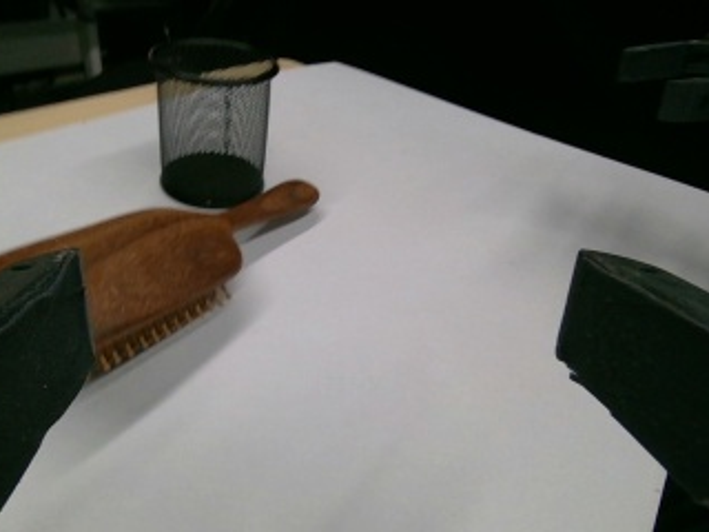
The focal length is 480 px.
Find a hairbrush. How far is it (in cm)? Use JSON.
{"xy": [147, 260], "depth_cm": 23.8}
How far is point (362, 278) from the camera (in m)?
0.32
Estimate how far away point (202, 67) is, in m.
0.36
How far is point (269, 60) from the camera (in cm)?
34.7
